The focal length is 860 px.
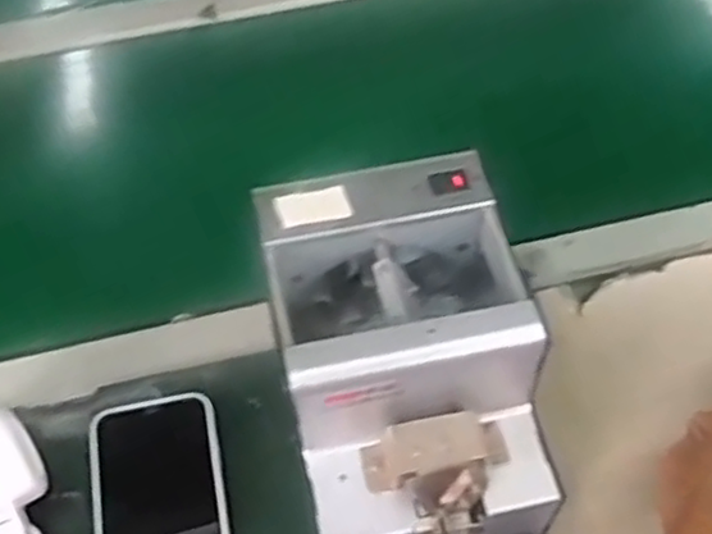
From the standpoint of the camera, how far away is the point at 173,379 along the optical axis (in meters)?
0.533

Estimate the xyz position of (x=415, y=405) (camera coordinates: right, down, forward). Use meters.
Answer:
(0.031, 0.071, 0.433)

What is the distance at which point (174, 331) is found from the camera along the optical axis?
0.552 m

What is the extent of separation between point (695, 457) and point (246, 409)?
0.857 feet

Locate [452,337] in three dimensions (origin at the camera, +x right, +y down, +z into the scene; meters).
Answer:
(0.045, 0.033, 0.396)

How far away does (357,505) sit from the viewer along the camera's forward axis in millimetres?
419

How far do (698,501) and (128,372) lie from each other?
341 mm

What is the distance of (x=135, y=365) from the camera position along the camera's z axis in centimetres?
54.4

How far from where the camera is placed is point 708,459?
40.9 centimetres

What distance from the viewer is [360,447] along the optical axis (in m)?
0.431

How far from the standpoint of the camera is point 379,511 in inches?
16.43

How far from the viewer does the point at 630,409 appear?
54.3 cm

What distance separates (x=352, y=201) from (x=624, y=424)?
0.786ft

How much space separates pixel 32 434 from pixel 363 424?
0.732 ft

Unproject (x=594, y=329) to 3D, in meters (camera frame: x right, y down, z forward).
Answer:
(0.158, 0.042, 0.561)

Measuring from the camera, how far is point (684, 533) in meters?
0.394
